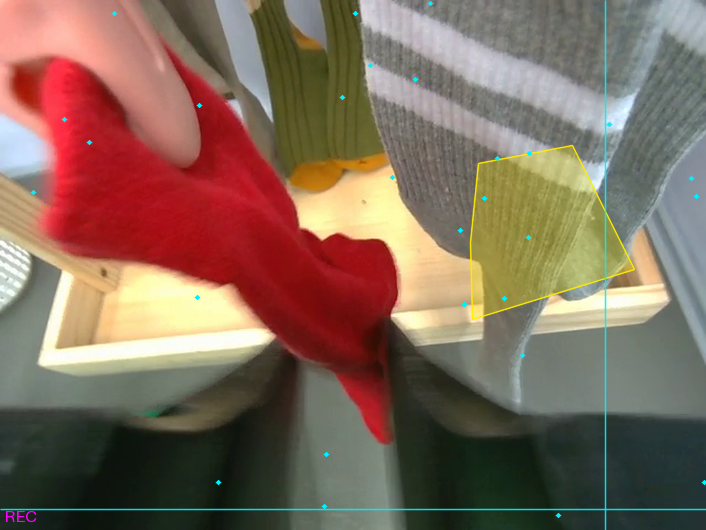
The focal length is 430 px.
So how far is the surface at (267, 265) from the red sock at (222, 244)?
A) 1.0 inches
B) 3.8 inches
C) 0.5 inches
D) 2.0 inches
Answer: C
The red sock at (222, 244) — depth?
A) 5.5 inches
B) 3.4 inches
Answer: B
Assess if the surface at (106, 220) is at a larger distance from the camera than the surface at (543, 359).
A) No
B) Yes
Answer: A
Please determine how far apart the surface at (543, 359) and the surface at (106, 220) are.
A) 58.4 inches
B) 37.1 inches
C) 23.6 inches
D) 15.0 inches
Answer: D
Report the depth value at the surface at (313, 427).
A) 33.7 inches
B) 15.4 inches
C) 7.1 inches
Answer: B
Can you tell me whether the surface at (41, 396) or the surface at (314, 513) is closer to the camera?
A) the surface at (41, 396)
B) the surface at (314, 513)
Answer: B
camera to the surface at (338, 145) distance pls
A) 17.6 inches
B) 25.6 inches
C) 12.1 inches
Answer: A
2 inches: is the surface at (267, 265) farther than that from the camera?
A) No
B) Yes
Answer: B
